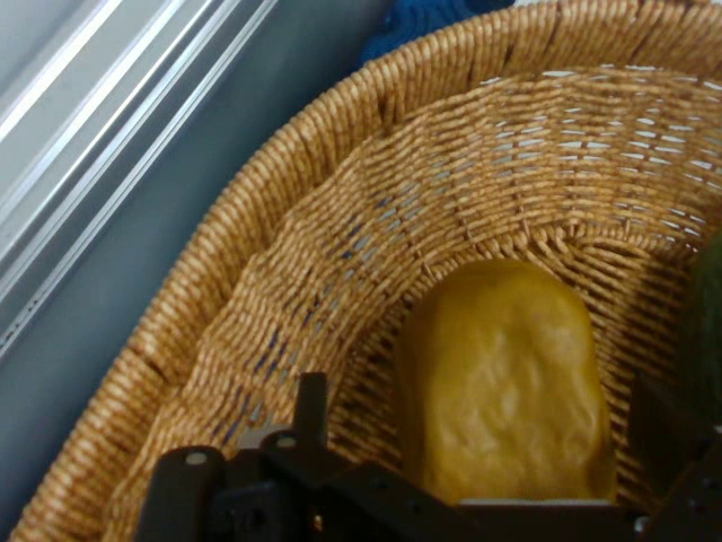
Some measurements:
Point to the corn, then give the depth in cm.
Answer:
not visible
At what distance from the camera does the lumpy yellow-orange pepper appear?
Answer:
17.8 cm
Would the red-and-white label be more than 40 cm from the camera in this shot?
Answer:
not in the image
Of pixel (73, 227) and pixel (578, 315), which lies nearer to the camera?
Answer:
pixel (578, 315)
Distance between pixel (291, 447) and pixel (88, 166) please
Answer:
26.0 cm
